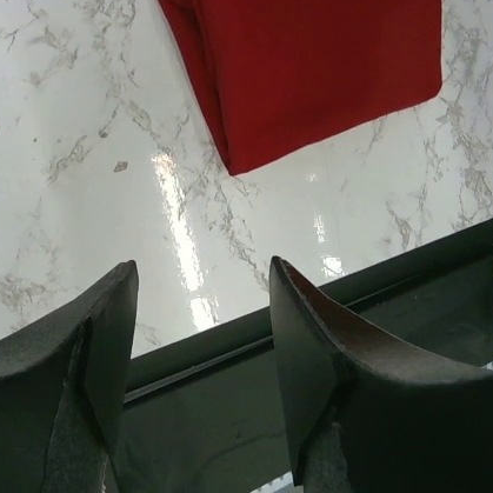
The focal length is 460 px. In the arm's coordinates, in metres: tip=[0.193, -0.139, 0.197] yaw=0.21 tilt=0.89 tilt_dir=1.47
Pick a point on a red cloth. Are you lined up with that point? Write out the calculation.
Red cloth: pixel (306, 28)
Spot straight below the gripper: (110, 226)
Gap right in the picture ≈ 0.149 m
Gap up in the picture ≈ 0.149 m
Picture right, in the arm's axes = (cos(yaw), sin(yaw)) = (cos(0.21), sin(0.21)) = (0.978, 0.208)
Picture up, in the arm's axes = (-sin(yaw), cos(yaw)) = (-0.208, 0.978)
Move = gap right · picture right + gap up · picture up = 0.149 · (0.978, 0.208) + 0.149 · (-0.208, 0.978) = (0.115, 0.177) m
New position = tip + move = (0.193, -0.139) + (0.115, 0.177) = (0.308, 0.038) m
Length of the move = √(0.115² + 0.177²) = 0.211 m
Lined up (within 0.02 m)? 0.211 ≥ 0.02, so no
